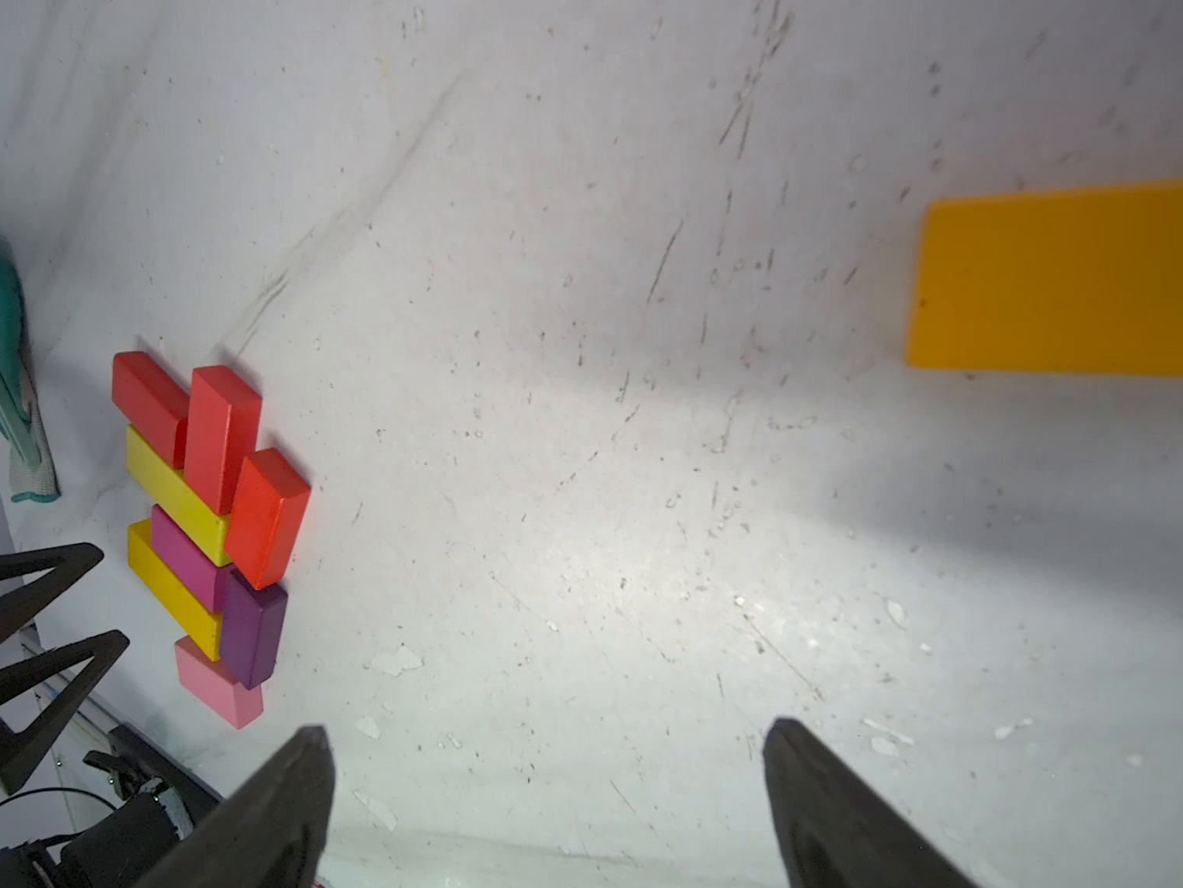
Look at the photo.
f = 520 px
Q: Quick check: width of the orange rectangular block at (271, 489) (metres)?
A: 0.032 m.
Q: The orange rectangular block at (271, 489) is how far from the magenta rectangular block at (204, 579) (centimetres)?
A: 8.9 cm.
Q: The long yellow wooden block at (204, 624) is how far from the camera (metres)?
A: 0.285 m.
